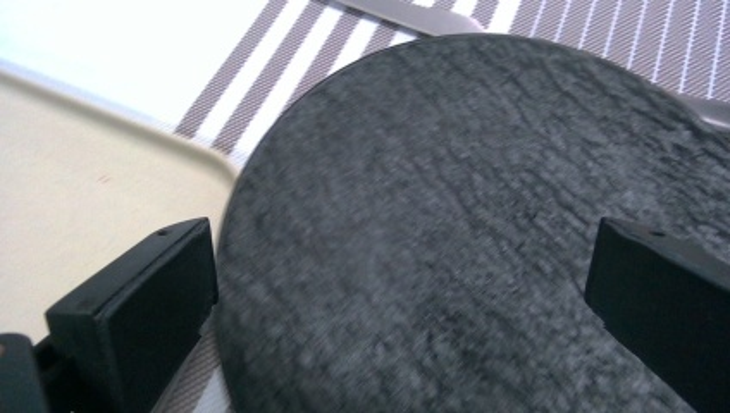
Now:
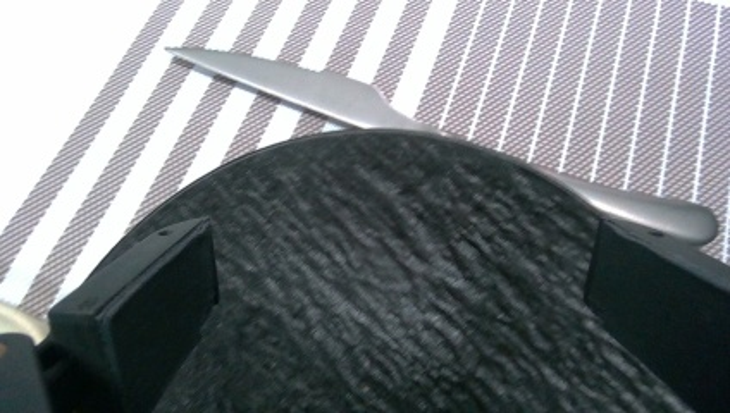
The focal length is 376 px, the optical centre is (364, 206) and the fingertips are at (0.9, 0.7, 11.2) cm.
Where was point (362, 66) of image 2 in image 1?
[462, 3]
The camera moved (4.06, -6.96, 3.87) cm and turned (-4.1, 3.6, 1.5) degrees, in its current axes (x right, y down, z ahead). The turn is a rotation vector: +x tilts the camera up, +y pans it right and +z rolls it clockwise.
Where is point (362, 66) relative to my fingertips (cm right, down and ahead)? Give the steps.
In image 1: (462, 3)
Lens distortion: small
With the camera's turn undone = (462, 3) rotated by (4.1, -3.6, -1.5) degrees = (435, -32)
Disparity in y = -32 - 66 = -98 px
Pixels from centre = -32 - 206 = -238 px
Depth = (focal length * move down - pixels from centre * move ahead) / disparity = (376 * (-6.96) - (-238) * 3.87) / (-98) = (-2616.96 - (-921.06)) / (-98) = -1695.9 / (-98) = 17.3 cm
Right of the camera = (x - centre x) * depth / focal length = (362 - 364) * 17.3 / 376 = -0.1 cm
Down from the camera = (y - centre y) * depth / focal length = (66 - 206) * 17.3 / 376 = -6.4 cm
Offset = (right, down, depth) - fingertips = (-0.1, -6.4, 17.3) - (0.9, 0.7, 11.2) = (-1.0, -7.1, 6.1) cm
Between the fingers? no
